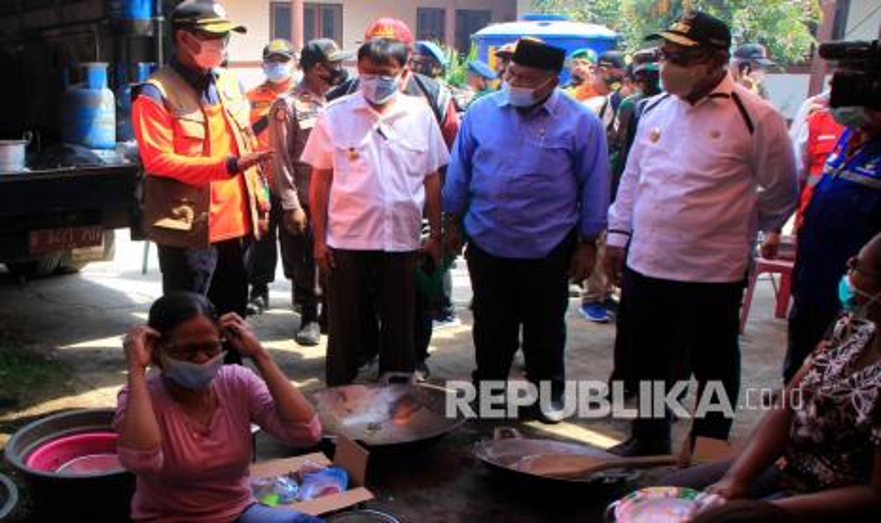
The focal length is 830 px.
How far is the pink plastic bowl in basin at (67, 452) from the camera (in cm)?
315.4
